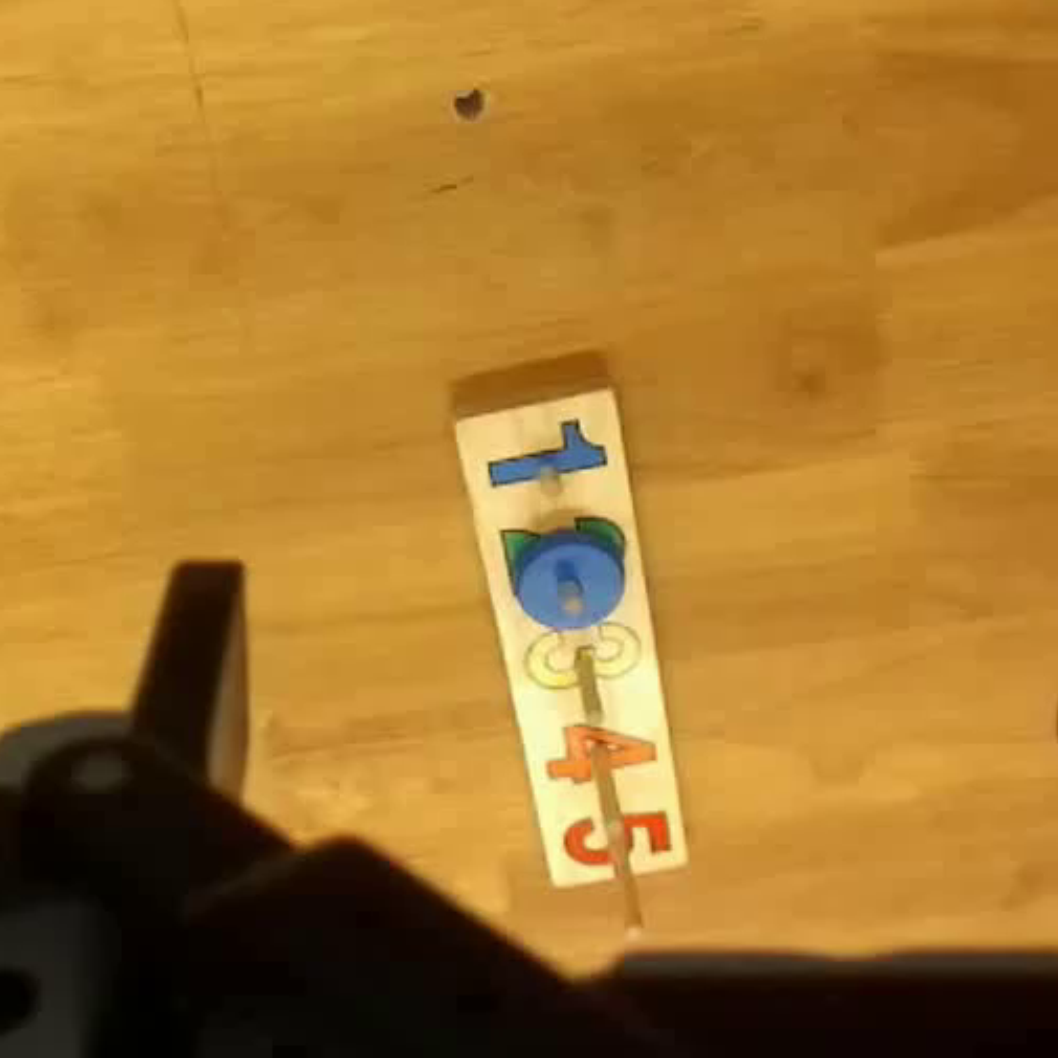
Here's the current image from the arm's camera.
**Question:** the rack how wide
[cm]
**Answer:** 5.4 cm

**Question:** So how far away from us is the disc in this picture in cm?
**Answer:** 53.0 cm

